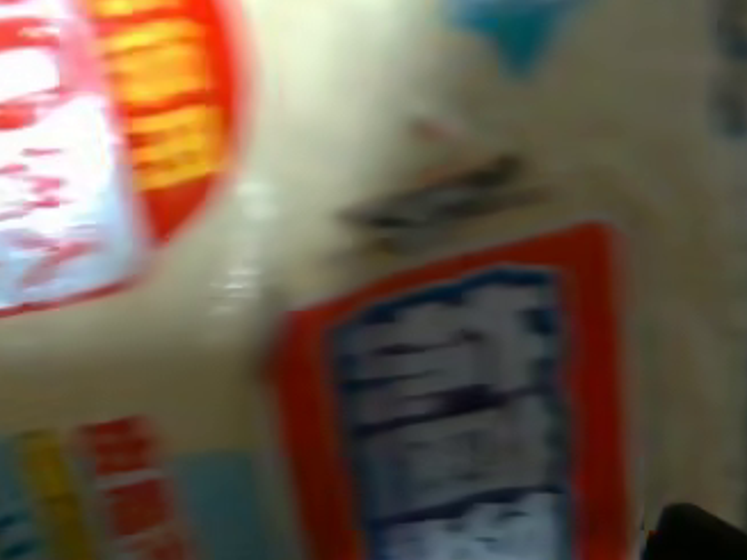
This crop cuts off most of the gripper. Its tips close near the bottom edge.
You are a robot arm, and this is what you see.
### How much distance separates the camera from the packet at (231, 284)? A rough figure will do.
77 millimetres

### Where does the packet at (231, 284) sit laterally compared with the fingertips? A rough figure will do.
4 millimetres left

